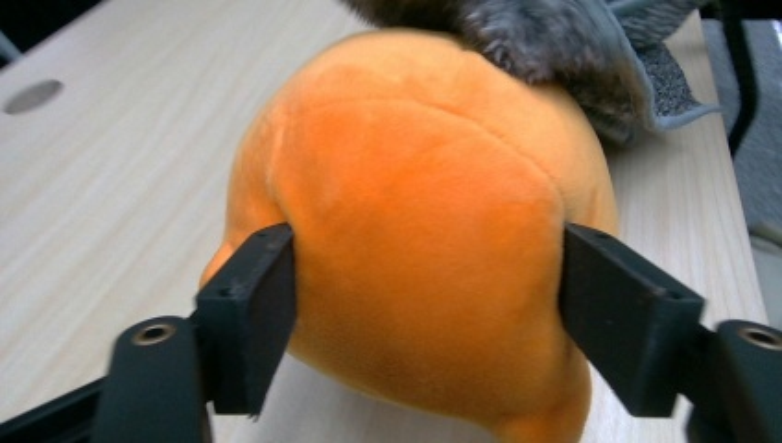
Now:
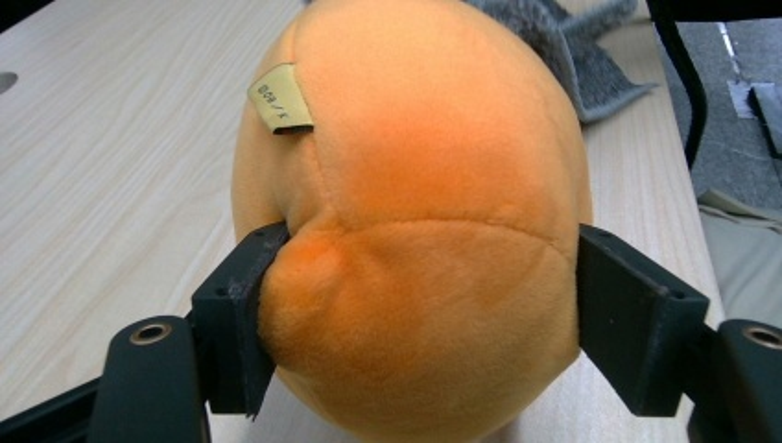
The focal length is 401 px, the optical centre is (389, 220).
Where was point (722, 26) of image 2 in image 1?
[776, 24]
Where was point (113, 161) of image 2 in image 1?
[150, 173]
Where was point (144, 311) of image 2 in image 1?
hidden
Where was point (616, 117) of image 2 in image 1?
[663, 143]
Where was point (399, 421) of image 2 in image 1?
out of view
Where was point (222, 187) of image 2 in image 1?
hidden
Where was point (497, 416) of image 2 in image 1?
out of view
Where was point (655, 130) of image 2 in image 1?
[706, 159]
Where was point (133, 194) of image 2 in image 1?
[169, 208]
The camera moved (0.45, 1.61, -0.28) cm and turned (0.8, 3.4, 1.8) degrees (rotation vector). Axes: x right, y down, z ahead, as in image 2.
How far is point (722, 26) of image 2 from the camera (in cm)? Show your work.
Same point in image 1: (776, 24)
Lens distortion: small
With the camera's turn undone = (776, 24) rotated by (-0.8, -3.4, -1.8) degrees = (724, 30)
Shift in y = 30 - 26 = 4 px, too small to triangulate
Estimated depth ≈ 136.4 cm
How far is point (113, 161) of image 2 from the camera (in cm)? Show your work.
Same point in image 1: (150, 173)
Lens distortion: small
With the camera's turn undone = (150, 173) rotated by (-0.8, -3.4, -1.8) degrees = (116, 185)
Shift in y = 185 - 161 = 24 px
Pixels from centre = 185 - 220 = -35 px
Depth = (focal length × move down - pixels from centre × move ahead) / shift = (401 × 1.61 - (-35) × (-0.28)) / 24 = (645.61 - 9.8) / 24 = 635.81 / 24 = 26.5 cm
